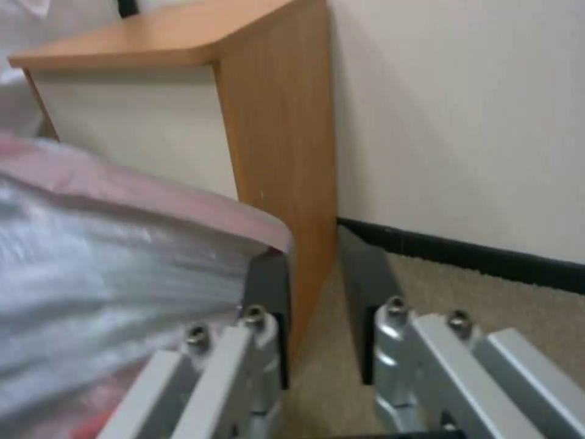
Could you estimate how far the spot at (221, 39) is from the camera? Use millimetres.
around 291 mm
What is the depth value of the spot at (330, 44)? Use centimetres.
around 56.6 cm
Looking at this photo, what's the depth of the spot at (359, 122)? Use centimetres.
around 61.0 cm
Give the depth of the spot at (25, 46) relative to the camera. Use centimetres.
around 51.5 cm
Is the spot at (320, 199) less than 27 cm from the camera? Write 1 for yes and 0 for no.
0
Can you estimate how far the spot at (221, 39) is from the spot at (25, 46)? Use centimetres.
around 46.1 cm
